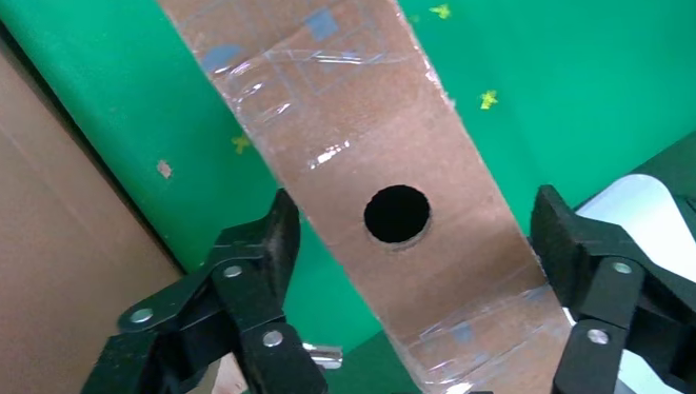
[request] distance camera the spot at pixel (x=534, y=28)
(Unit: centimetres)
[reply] 36.8 centimetres
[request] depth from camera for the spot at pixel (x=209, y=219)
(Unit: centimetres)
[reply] 36.3 centimetres
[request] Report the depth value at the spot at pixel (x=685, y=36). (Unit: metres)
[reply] 0.392 metres
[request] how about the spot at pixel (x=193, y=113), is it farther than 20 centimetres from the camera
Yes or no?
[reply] yes
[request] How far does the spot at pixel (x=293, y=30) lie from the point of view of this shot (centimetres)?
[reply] 11.8 centimetres
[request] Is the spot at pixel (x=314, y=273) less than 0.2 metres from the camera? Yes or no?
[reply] no
